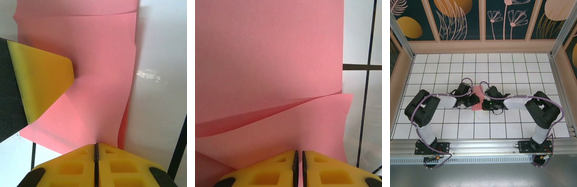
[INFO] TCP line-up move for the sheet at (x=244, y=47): Left by 0.8 in, up by 2.3 in
